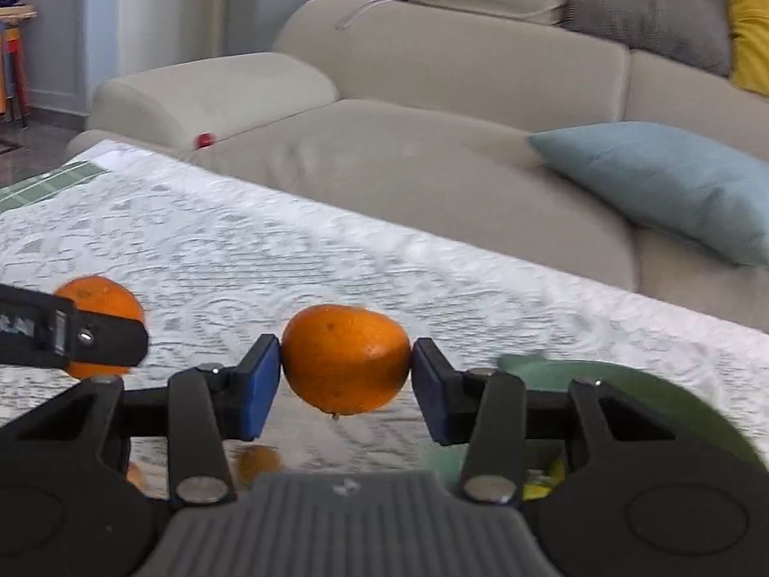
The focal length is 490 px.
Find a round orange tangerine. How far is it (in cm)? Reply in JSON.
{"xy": [347, 357], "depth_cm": 13.2}
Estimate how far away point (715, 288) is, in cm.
50.2
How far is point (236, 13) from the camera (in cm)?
280.6
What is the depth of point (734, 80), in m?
0.920
